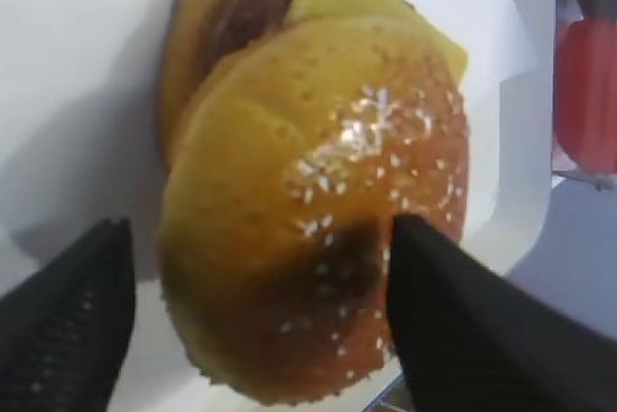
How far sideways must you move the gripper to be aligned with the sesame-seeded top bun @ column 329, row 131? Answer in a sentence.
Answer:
I'd say 1.3 centimetres right.
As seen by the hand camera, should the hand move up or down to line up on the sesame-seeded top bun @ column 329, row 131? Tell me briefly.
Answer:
Up, toward the sesame-seeded top bun @ column 329, row 131.
